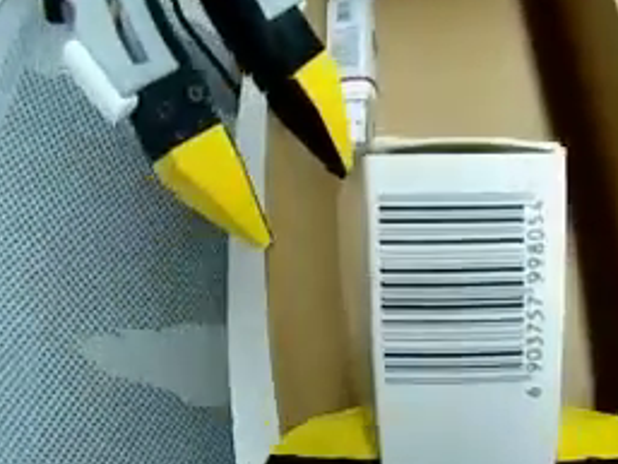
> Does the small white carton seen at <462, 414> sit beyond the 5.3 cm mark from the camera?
yes
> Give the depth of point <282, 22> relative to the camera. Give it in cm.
18.0 cm
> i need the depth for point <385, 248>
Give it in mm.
74 mm
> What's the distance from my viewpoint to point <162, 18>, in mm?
158 mm
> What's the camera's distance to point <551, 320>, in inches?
2.7 in
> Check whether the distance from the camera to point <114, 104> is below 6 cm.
no
